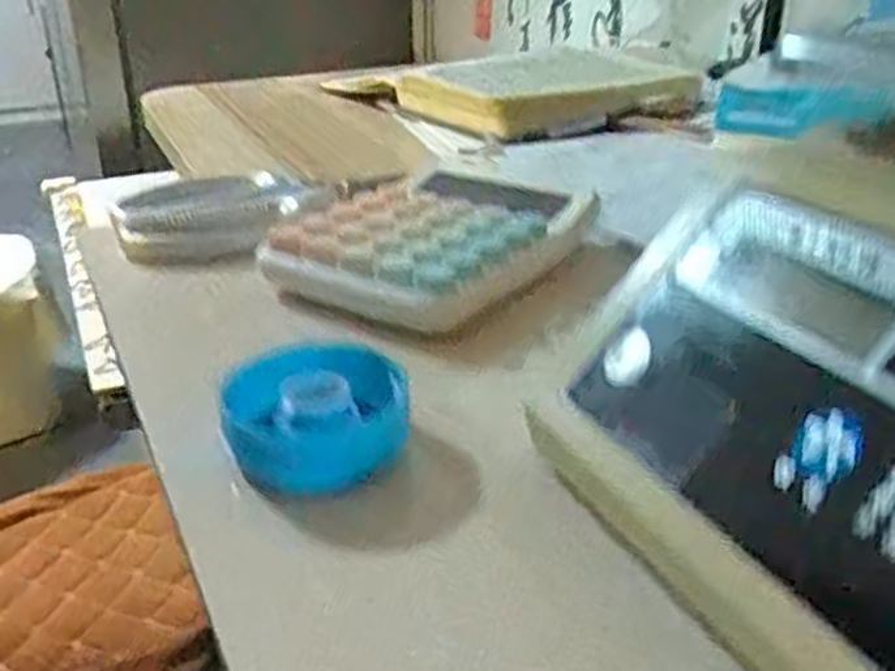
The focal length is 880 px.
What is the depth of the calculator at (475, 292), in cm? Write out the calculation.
Opposite edges: (256, 263), (598, 199)
Real size ≈ 15.6 cm
Size in the image = √((598 - 256)² + (263 - 199)²) = 348 px
Depth = focal length × real size / size in the image = 880 × 15.6 / 348 = 39.4 cm
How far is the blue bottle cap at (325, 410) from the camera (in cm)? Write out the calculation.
Opposite edges: (220, 418), (409, 418)
Real size ≈ 5.9 cm
Size in the image = 409 - 220 = 189 px
Depth = focal length × real size / size in the image = 880 × 5.9 / 189 = 27.5 cm
